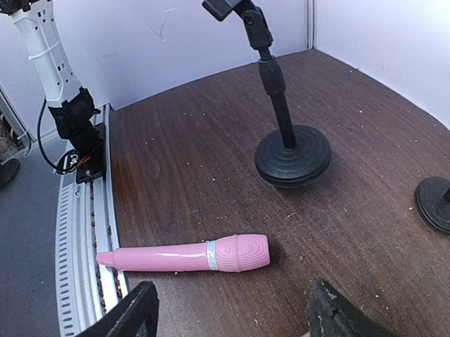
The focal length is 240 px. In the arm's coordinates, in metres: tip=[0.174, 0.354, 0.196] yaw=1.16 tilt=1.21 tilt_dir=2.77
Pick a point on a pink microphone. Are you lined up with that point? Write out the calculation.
Pink microphone: pixel (236, 253)
Going straight down, the gripper lands at: (253, 332)
Gap right in the picture ≈ -0.012 m
Gap up in the picture ≈ 0.084 m
Picture right, in the arm's axes = (cos(yaw), sin(yaw)) = (cos(1.16), sin(1.16)) = (0.399, 0.917)
Picture up, in the arm's axes = (-sin(yaw), cos(yaw)) = (-0.917, 0.399)
Move = gap right × picture right + gap up × picture up = -0.012 × (0.399, 0.917) + 0.084 × (-0.917, 0.399) = (-0.082, 0.023) m
Goal = tip + move = (0.174, 0.354) + (-0.082, 0.023) = (0.092, 0.377) m
Length of the move = √((-0.082)² + 0.023²) = 0.085 m
Lined up (within 0.02 m)? 0.085 ≥ 0.02, so no
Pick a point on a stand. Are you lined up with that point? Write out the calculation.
Stand: pixel (432, 193)
Going straight down, the gripper lands at: (253, 332)
Gap right in the picture ≈ 0.297 m
Gap up in the picture ≈ 0.138 m
Picture right, in the arm's axes = (cos(yaw), sin(yaw)) = (cos(1.16), sin(1.16)) = (0.399, 0.917)
Picture up, in the arm's axes = (-sin(yaw), cos(yaw)) = (-0.917, 0.399)
Move = gap right × picture right + gap up × picture up = 0.297 × (0.399, 0.917) + 0.138 × (-0.917, 0.399) = (-0.008, 0.327) m
Goal = tip + move = (0.174, 0.354) + (-0.008, 0.327) = (0.166, 0.681) m
Length of the move = √((-0.008)² + 0.327²) = 0.327 m
Lined up (within 0.02 m)? 0.327 ≥ 0.02, so no
